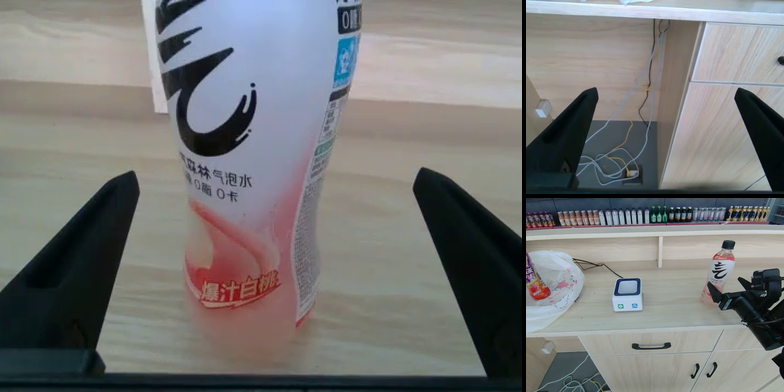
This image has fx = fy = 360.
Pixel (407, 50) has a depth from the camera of 46.9 cm.
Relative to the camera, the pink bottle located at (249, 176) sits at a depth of 11.5 cm.
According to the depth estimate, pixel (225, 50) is 9.2 cm from the camera.
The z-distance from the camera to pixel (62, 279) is 7.9 cm.
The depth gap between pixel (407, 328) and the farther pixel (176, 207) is 8.9 cm.
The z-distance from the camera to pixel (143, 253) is 24.4 cm.
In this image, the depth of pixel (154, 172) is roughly 33.6 cm.
